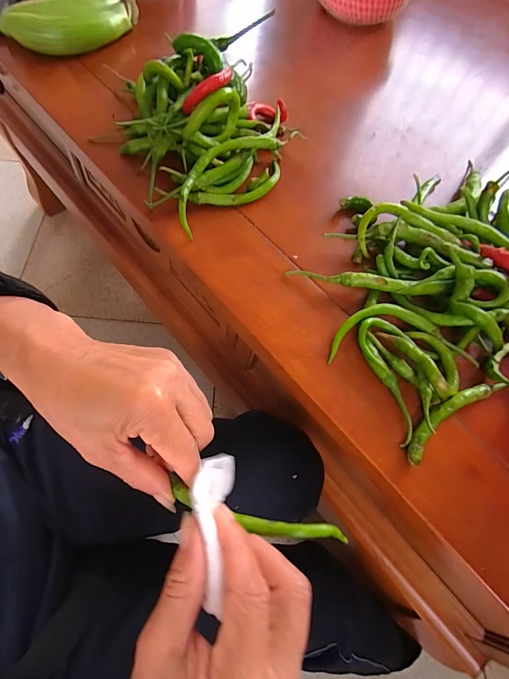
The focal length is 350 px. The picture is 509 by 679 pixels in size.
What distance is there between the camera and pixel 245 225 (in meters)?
0.376

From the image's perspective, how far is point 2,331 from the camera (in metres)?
0.181

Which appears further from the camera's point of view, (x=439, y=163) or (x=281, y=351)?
(x=439, y=163)

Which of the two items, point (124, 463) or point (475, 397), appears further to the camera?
point (475, 397)

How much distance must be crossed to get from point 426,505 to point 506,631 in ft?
0.752

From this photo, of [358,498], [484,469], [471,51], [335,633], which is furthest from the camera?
[471,51]

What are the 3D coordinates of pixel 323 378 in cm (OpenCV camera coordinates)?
(5.7, 3.7, 30.8)

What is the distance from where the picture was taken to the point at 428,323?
1.075ft

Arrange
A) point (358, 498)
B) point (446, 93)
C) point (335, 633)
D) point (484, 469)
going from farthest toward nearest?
point (446, 93), point (358, 498), point (335, 633), point (484, 469)

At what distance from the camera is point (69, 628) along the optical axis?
0.941 ft

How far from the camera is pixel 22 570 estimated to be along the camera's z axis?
0.275 metres

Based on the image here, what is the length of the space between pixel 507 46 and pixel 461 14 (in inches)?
4.58

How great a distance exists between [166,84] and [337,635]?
1.973ft

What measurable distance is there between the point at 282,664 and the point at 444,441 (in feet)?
0.705

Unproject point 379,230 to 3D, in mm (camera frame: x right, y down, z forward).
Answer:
(119, -104, 365)

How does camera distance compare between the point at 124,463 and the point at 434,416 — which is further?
the point at 434,416

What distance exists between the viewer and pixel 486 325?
31.3cm

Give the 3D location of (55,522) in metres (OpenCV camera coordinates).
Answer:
(-0.206, 0.189, 0.324)

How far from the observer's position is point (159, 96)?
0.375 m

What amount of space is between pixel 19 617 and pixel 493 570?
1.247 feet

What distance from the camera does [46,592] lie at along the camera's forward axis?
0.943ft

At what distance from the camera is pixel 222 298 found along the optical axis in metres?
0.339

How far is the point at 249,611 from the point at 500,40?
2.815 ft
